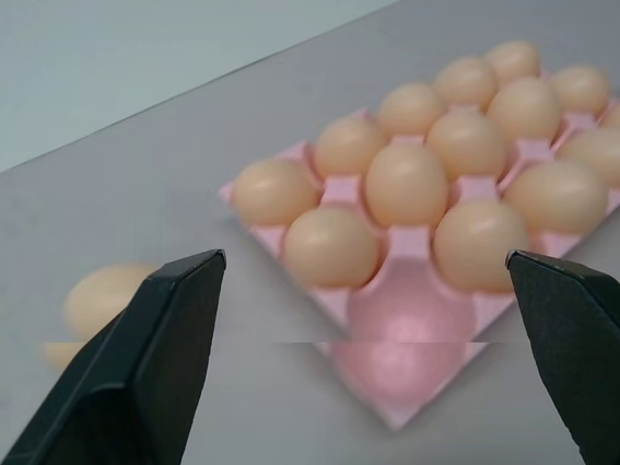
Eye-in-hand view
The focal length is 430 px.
I want the one farther from the camera, the spot at column 9, row 20 or the spot at column 378, row 420.
A. the spot at column 378, row 420
B. the spot at column 9, row 20
Answer:
B. the spot at column 9, row 20
What's the length of the vector from the spot at column 329, row 55 to the spot at column 120, row 436?
A. 34.2 inches
B. 14.0 inches
C. 21.9 inches
D. 53.5 inches
Answer:
B. 14.0 inches
Need depth of the spot at column 347, row 418 from the camera.
A. 9.9 inches
B. 6.5 inches
C. 15.2 inches
D. 4.2 inches
Answer:
B. 6.5 inches
